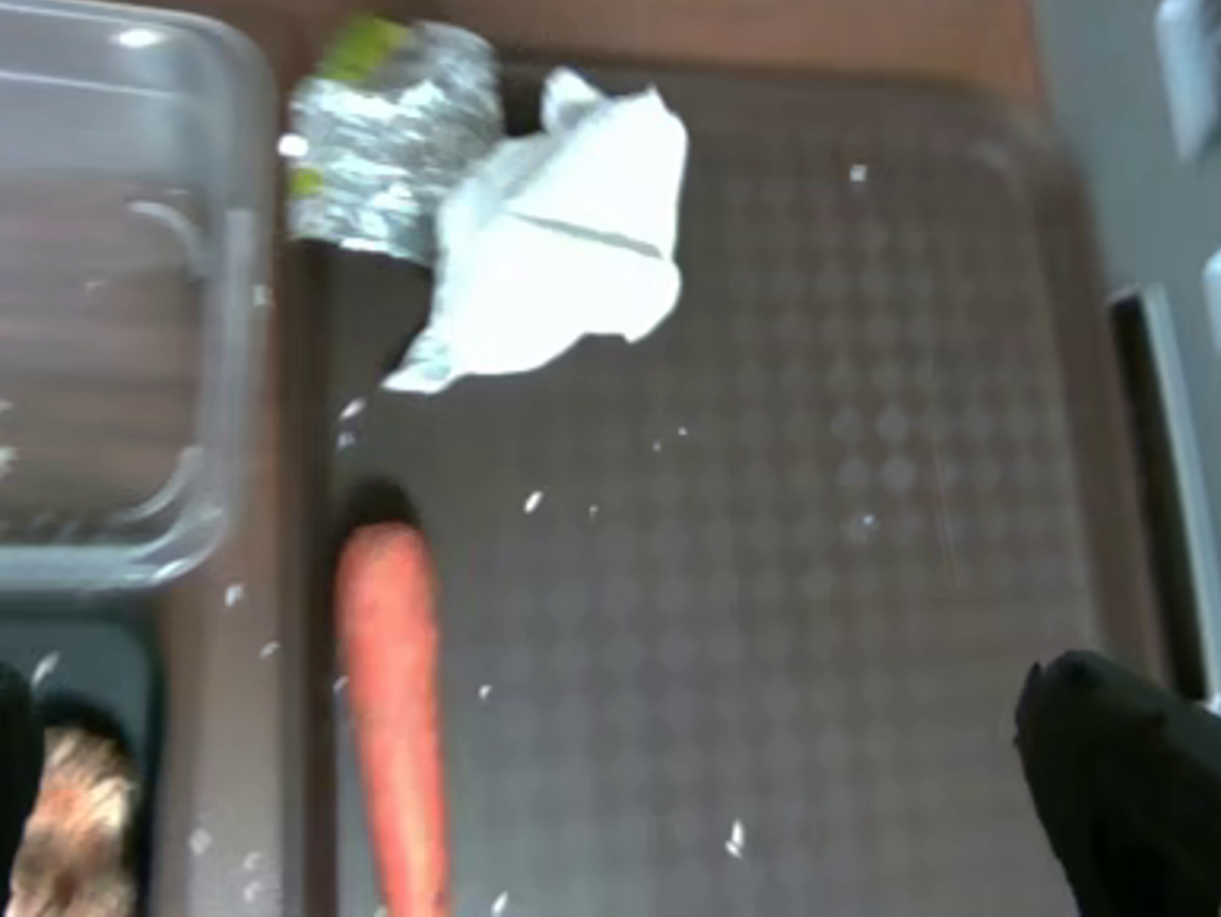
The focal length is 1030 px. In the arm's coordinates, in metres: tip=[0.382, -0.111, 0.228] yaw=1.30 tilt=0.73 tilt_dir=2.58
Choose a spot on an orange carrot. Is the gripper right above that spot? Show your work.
Orange carrot: pixel (388, 633)
Where the gripper would land: (345, 630)
Error right in the image ~ 0.011 m
Error up in the image ~ 0.000 m
Image right, in the arm's axes = (cos(yaw), sin(yaw)) = (cos(1.30), sin(1.30)) = (0.267, 0.964)
Image up, in the arm's axes = (-sin(yaw), cos(yaw)) = (-0.964, 0.267)
Move = error right * image right + error up * image up = 0.011 * (0.267, 0.964) + 0.000 * (-0.964, 0.267) = (0.003, 0.011) m
Target = tip + move = (0.382, -0.111) + (0.003, 0.011) = (0.385, -0.100) m
Length of the move = sqrt(0.003**2 + 0.011**2) = 0.011 m
Lined up (within 0.02 m)? 0.011 < 0.02, so yes
